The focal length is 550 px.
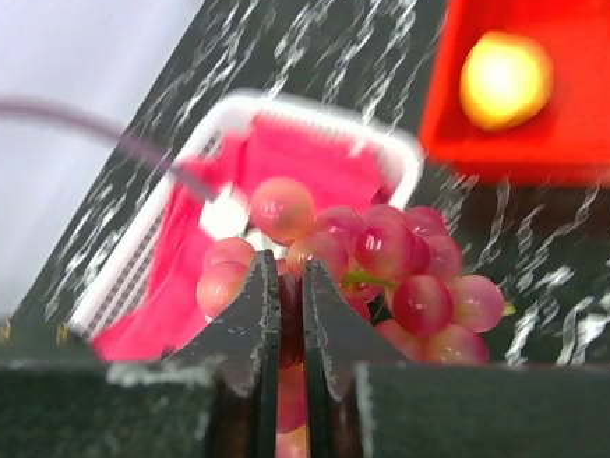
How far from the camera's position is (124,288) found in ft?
1.895

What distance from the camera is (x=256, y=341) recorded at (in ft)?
0.296

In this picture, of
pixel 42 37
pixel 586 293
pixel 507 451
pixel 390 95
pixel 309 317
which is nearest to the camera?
pixel 507 451

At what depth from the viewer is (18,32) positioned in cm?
74.0

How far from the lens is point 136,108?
2.801 ft

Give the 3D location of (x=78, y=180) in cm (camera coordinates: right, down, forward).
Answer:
(-35.2, -7.5, 84.2)

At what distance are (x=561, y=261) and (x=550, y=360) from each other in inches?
3.33

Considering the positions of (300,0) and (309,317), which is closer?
(309,317)

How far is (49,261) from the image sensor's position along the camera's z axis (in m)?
0.787

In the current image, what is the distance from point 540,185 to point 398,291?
383mm

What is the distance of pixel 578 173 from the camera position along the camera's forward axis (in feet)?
1.504

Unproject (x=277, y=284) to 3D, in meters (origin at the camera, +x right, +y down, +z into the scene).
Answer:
(-0.006, 0.012, 0.123)

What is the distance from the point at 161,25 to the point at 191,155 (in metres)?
0.443

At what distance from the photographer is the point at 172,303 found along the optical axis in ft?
1.738

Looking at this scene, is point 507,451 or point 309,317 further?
point 309,317

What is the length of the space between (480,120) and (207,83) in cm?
43.4

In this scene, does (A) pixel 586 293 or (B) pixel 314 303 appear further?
(A) pixel 586 293

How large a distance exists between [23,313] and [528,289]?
660mm

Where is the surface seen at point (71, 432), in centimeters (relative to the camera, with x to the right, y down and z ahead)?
(-1.4, 1.2, 3.2)

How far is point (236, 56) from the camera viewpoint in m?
0.792

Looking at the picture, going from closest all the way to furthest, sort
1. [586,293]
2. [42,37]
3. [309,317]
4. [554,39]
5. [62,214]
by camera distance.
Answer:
[309,317] → [586,293] → [554,39] → [42,37] → [62,214]

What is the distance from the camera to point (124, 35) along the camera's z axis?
866 millimetres

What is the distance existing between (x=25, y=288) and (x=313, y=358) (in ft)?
2.859
